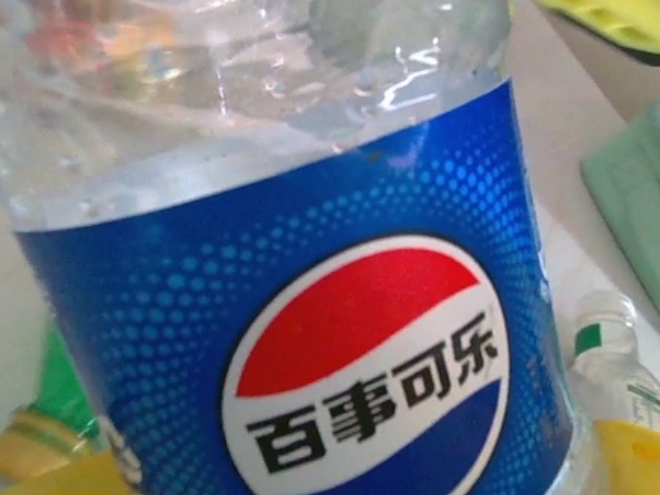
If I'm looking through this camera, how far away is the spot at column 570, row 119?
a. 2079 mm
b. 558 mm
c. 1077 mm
b

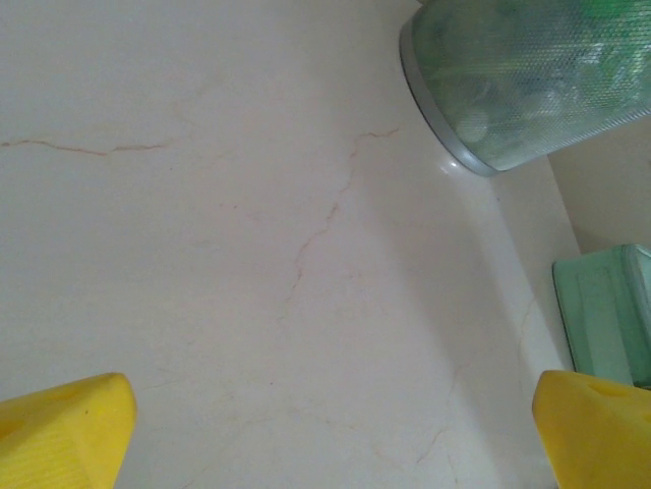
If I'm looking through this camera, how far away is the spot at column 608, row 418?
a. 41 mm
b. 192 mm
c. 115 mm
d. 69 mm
d

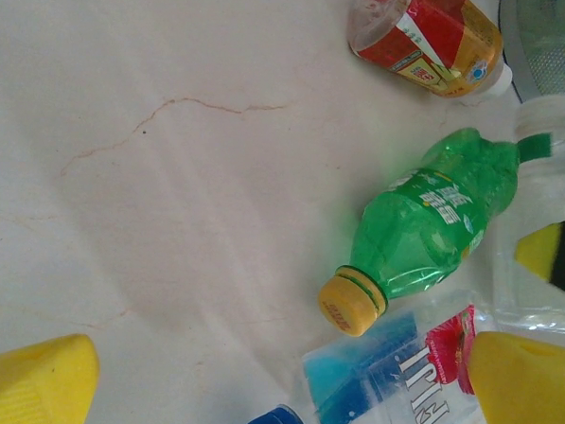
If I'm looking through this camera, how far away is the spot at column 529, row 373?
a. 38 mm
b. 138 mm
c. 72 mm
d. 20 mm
c

